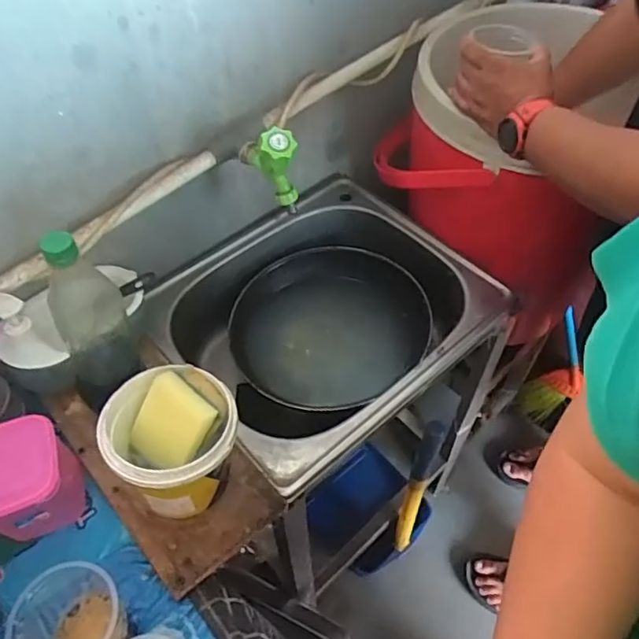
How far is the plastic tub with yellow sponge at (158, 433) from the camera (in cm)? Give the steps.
Endpoints: (167, 364), (167, 518)
Physical size ~ 16.5 cm
Size in pixels = 518 - 364 = 154 px
Focal length ~ 560 px
Distance = focal length * physical size / size in pixels = 560 * 16.5 / 154 = 60.0 cm
